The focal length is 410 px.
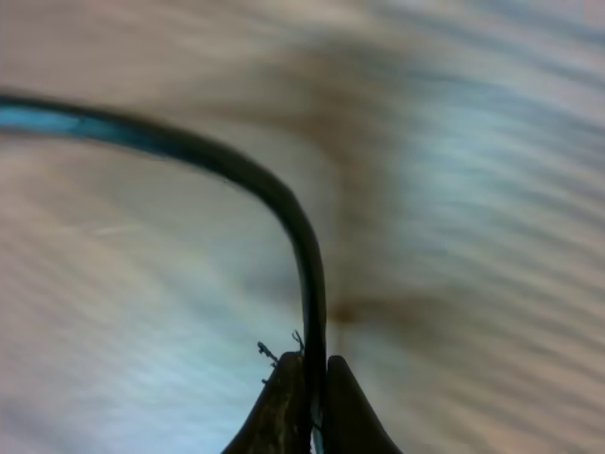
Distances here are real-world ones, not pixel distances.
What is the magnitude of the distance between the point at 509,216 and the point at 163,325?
0.344ft

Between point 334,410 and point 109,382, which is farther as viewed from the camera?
point 109,382

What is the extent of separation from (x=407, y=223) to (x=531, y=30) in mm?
58

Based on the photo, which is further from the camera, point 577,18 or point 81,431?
point 81,431

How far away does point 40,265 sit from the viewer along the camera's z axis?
127 mm

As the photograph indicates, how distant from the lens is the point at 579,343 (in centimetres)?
11.1

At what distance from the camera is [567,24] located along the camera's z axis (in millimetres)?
98

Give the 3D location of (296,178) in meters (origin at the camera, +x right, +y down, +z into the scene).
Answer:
(-0.001, -0.013, 0.113)

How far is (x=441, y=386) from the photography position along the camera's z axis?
0.12 metres

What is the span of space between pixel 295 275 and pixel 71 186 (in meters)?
0.07

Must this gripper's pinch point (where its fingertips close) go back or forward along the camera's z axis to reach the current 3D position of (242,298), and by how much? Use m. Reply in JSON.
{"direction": "forward", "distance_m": 0.026}

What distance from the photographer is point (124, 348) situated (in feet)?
0.42

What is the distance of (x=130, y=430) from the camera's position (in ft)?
0.43

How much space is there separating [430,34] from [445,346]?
0.279ft

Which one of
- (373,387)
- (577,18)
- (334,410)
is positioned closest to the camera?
(334,410)

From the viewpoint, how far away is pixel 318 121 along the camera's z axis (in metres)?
0.11

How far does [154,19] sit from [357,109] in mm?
60

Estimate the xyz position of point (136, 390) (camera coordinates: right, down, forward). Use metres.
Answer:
(-0.052, 0.051, 0.130)

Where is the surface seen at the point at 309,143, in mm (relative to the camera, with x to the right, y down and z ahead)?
(2, -23, 111)

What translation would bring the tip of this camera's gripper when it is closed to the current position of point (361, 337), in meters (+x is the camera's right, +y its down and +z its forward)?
(0.013, -0.002, 0.023)

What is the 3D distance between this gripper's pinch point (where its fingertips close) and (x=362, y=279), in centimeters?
3.1

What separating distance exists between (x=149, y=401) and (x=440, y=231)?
103mm

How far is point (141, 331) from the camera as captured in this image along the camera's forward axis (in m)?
0.13

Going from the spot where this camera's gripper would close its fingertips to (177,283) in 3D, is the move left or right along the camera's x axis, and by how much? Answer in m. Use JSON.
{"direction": "left", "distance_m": 0.041}

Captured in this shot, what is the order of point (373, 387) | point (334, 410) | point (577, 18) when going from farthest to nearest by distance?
point (373, 387) → point (577, 18) → point (334, 410)

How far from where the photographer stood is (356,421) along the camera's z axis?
0.205 feet
